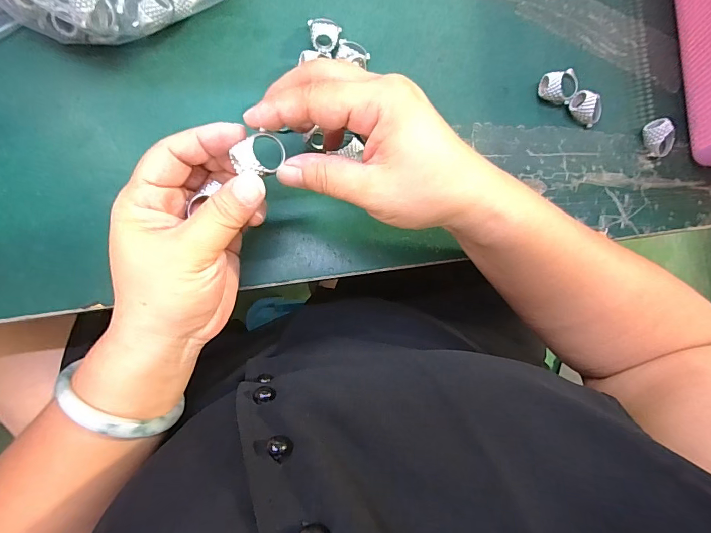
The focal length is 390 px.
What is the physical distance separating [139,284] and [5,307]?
0.153 meters

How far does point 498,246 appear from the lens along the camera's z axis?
0.219 m

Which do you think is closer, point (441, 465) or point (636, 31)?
point (441, 465)

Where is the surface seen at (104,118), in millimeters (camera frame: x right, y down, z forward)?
(-182, -106, 290)

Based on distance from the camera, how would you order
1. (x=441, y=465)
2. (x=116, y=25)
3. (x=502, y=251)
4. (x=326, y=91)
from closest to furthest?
(x=441, y=465), (x=326, y=91), (x=502, y=251), (x=116, y=25)

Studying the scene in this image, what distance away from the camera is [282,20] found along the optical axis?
30.9 centimetres

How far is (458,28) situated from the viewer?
1.048ft

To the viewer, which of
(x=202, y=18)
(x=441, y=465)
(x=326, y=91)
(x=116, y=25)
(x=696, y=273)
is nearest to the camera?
(x=441, y=465)

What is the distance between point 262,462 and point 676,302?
0.851 feet

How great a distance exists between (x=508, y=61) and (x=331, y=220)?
191 mm

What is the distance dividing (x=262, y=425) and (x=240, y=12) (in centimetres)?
29.7

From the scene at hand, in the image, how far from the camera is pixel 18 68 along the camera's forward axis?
0.953ft

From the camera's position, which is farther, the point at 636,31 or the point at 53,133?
the point at 636,31

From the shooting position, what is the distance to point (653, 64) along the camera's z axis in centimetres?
32.9

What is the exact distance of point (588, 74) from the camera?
32.1 centimetres

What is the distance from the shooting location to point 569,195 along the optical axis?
0.311 m

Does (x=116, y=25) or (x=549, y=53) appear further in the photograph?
(x=549, y=53)

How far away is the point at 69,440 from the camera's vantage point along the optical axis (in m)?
0.206

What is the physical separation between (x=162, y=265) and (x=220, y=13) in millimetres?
220

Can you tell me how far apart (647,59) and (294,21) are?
287mm

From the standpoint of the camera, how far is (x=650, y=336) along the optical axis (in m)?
0.240

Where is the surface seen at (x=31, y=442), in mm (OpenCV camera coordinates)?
(-174, 95, 207)

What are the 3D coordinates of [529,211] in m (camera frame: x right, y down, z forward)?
(0.094, -0.029, 0.212)
